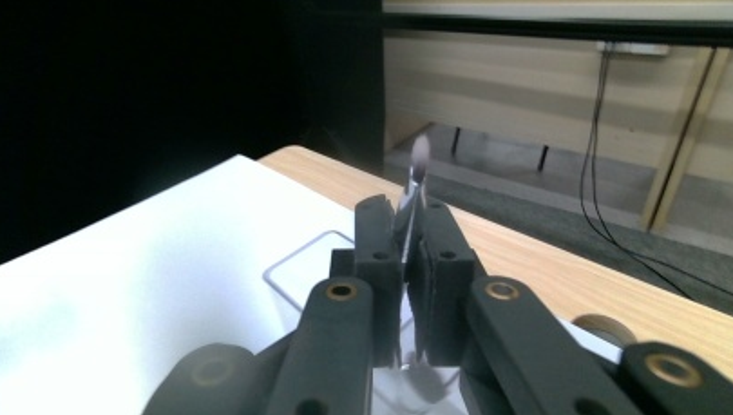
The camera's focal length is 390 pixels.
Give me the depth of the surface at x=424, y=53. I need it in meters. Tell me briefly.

That's 1.52 m.

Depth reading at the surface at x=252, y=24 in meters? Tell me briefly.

It's roughly 1.34 m from the lens.

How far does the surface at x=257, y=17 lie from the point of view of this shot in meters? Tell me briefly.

Roughly 1.35 m.

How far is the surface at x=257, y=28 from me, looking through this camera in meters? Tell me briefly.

That's 1.36 m.

